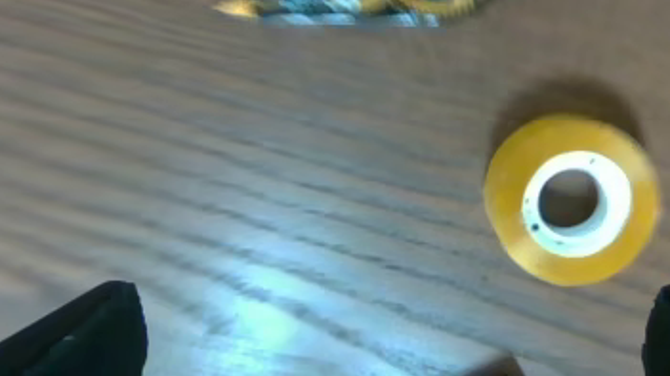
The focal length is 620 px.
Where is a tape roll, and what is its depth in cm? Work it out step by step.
Location: (573, 256)
Opposite edges: (535, 120), (612, 275)
Span in the image = sqrt((612 - 535)^2 + (275 - 120)^2) = 173 px
True span ≈ 5.8 cm
Depth = focal length * true span / span in the image = 620 * 5.8 / 173 = 20.8 cm
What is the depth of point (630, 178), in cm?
20.4
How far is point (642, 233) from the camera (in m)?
0.21
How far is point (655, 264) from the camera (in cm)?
22.7
